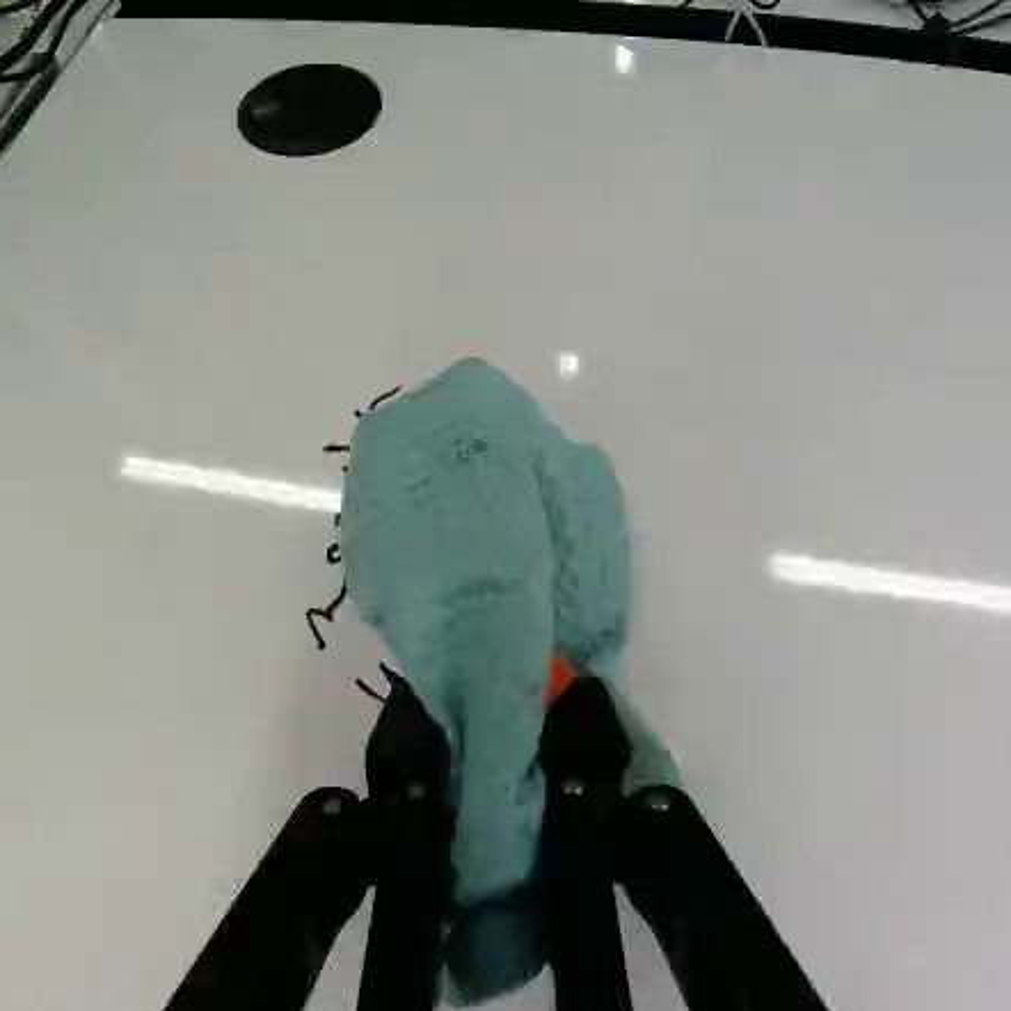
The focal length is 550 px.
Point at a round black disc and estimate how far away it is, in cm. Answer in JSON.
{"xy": [309, 108], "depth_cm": 32.0}
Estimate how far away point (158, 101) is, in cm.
32.8
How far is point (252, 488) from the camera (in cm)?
23.2
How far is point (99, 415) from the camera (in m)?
0.247
